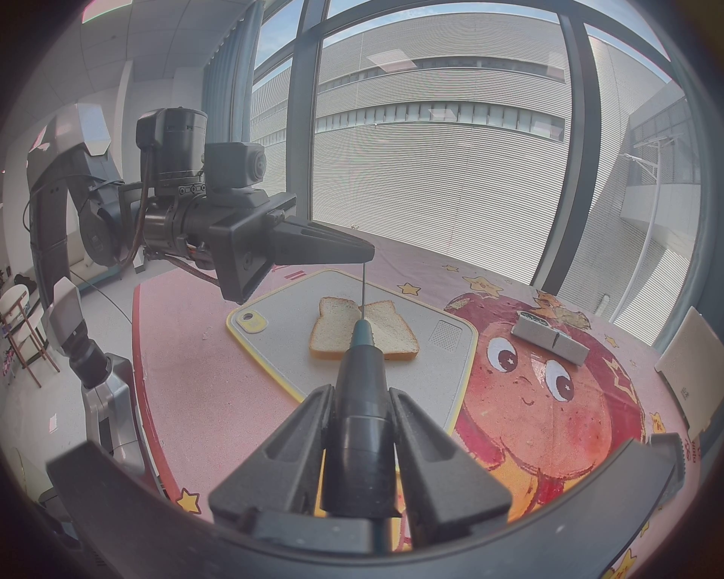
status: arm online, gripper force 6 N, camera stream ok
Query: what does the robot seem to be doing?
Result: Working on a slice of bread with a thin tool
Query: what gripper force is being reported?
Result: 6 N
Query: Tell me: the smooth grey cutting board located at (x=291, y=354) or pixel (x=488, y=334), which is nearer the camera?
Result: The smooth grey cutting board located at (x=291, y=354).
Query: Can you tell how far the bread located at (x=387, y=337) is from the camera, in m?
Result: 0.189 m, roughly.
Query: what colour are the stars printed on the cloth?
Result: Yellow
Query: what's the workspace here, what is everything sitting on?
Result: A table by large windows, covered with a pink cartoon-print tablecloth.
